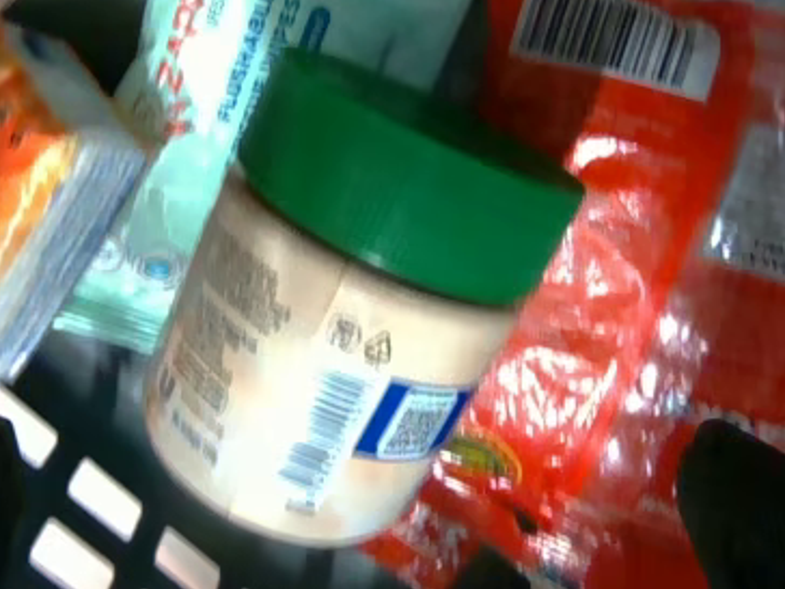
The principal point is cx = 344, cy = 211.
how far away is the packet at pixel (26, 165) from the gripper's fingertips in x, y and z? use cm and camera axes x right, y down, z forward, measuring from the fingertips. (-6.5, -4.3, 4.8)
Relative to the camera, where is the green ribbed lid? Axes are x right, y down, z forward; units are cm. (0.5, -0.7, 11.1)
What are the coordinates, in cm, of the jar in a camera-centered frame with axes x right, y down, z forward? (0.7, 0.1, 11.2)
